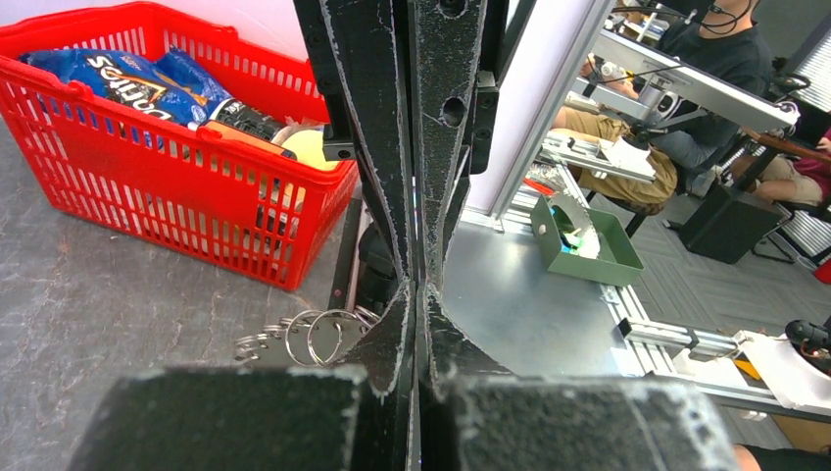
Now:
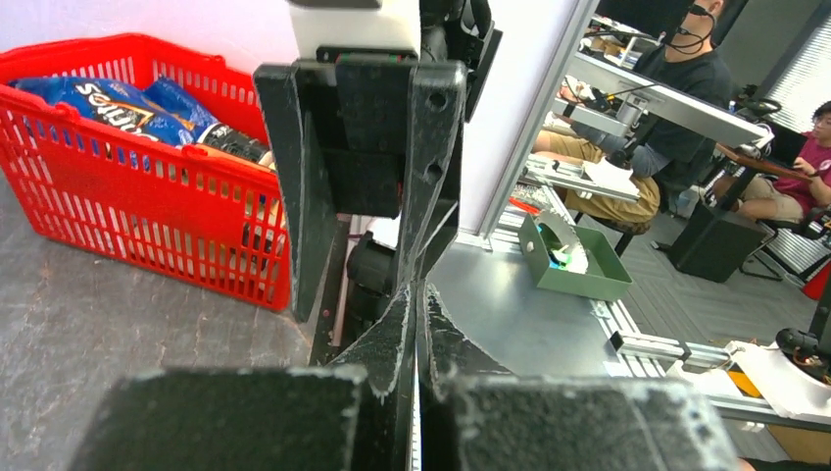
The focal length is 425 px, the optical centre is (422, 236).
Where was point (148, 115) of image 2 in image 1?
[160, 90]
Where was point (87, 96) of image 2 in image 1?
[99, 70]
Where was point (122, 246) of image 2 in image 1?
[137, 223]
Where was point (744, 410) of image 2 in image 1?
[748, 400]
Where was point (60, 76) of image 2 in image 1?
[71, 48]
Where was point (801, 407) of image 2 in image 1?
[805, 399]
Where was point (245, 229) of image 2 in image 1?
[259, 211]
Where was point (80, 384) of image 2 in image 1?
[102, 359]
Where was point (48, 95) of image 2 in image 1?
[60, 69]
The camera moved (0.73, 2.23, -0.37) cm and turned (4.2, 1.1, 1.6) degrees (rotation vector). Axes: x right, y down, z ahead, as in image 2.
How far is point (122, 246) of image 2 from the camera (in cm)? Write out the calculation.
Same point in image 1: (137, 223)
Lens distortion: small
Without the rotation = (137, 223) rotated by (-4.2, -1.1, -1.6) degrees = (125, 262)
Shift in y = 262 − 246 = 16 px
Pixels from centre = 262 − 236 = 26 px
Depth = (focal length × move down − pixels from centre × move ahead) / shift = (425 × 2.23 − 26 × (-0.37)) / 16 = (947.75 − (-9.62)) / 16 = 957.37 / 16 = 59.8 cm
